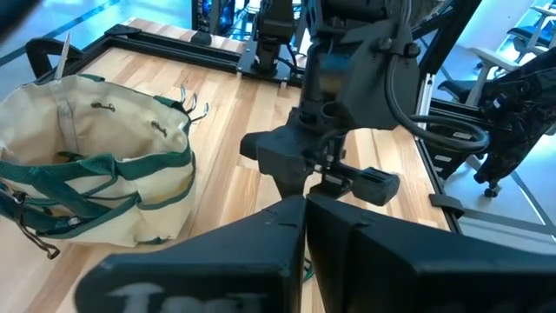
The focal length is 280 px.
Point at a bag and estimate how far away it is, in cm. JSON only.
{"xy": [97, 156], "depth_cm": 25.3}
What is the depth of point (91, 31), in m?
2.33
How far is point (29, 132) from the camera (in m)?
0.30
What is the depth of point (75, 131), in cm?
34.8
